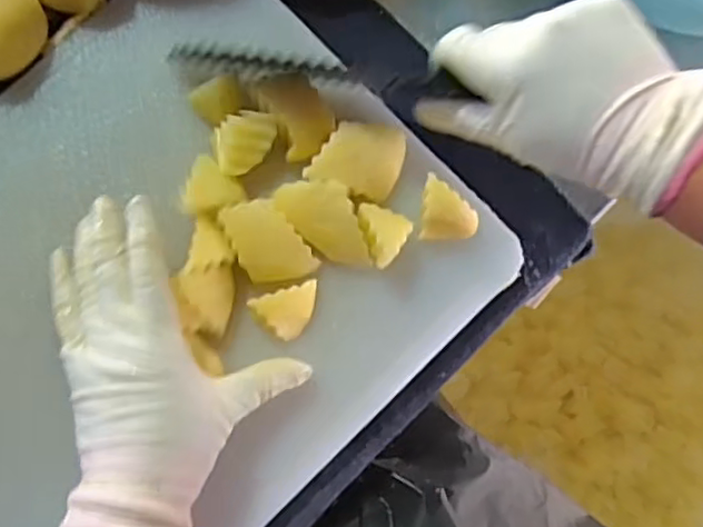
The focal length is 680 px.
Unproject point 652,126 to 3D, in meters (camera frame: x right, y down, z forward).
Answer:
(0.127, -0.056, 0.320)

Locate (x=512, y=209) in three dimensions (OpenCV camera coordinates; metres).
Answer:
(0.093, -0.029, 0.426)

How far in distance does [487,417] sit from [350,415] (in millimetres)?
595

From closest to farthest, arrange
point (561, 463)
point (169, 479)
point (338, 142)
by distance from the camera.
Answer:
point (169, 479)
point (338, 142)
point (561, 463)

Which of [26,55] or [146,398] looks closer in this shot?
[146,398]

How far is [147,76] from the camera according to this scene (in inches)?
15.61

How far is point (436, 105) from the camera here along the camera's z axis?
38.5 cm

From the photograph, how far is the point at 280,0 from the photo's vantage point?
1.391 feet

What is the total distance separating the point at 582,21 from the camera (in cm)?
33.7

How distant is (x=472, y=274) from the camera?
15.80 inches

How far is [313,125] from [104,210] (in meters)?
0.123

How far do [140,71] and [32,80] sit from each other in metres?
0.060

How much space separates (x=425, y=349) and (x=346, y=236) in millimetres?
78

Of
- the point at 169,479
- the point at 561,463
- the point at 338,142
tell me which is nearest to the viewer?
the point at 169,479

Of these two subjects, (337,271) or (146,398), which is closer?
(146,398)

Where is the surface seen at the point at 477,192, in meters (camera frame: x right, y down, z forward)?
(0.072, -0.039, 0.422)

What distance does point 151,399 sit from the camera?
0.310m

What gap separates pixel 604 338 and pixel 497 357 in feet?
0.492

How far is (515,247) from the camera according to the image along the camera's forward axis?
41.0 cm

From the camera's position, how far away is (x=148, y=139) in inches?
15.25

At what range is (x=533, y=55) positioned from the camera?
1.101ft

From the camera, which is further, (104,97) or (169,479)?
(104,97)

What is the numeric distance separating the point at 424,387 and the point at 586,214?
0.475 ft
